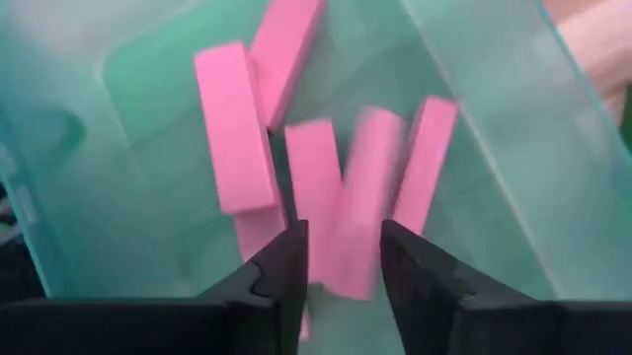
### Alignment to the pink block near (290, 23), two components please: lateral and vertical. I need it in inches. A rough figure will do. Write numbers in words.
One inch to the left, then three inches up.

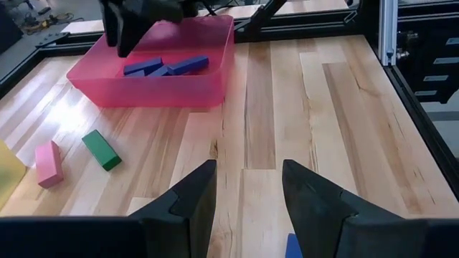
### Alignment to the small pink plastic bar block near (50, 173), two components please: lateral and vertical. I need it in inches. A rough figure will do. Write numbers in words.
Ten inches to the left, then four inches down.

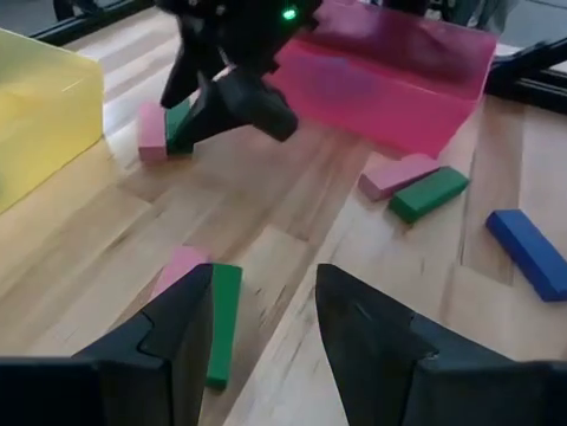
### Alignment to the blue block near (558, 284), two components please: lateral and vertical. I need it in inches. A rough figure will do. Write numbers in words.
Eight inches to the right, then three inches down.

